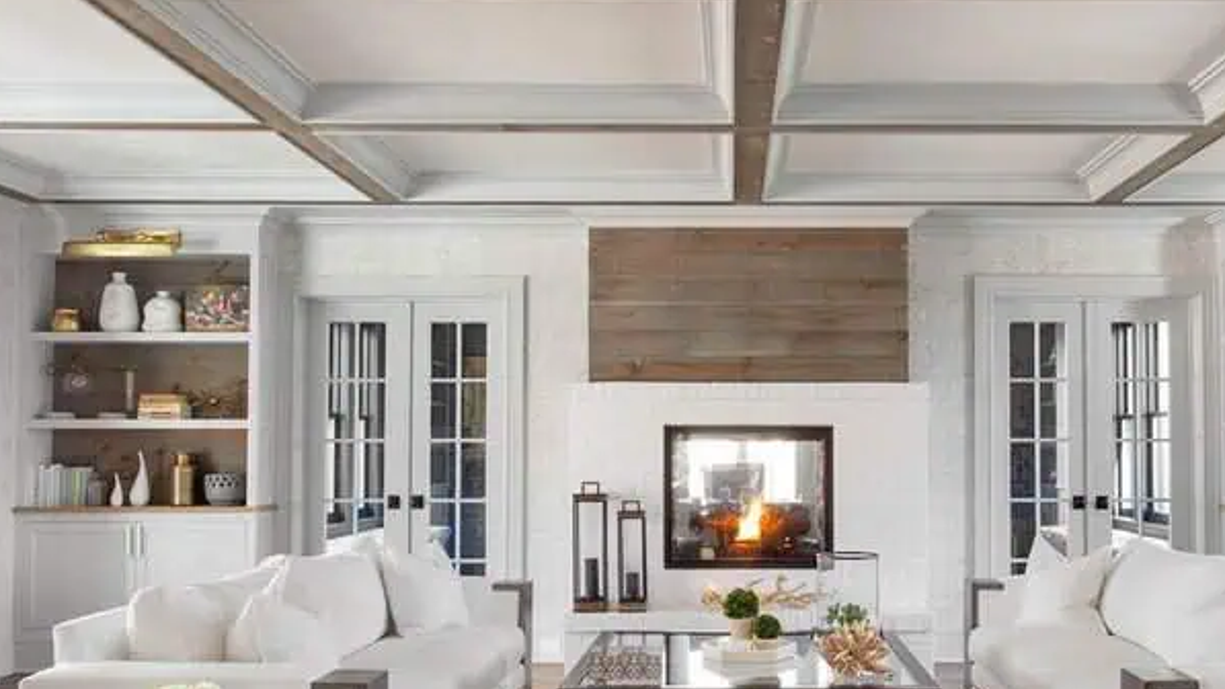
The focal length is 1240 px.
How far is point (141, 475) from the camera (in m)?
6.86
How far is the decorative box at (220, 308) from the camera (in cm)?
701.2
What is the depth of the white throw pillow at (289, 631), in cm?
360.7
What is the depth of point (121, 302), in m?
6.87
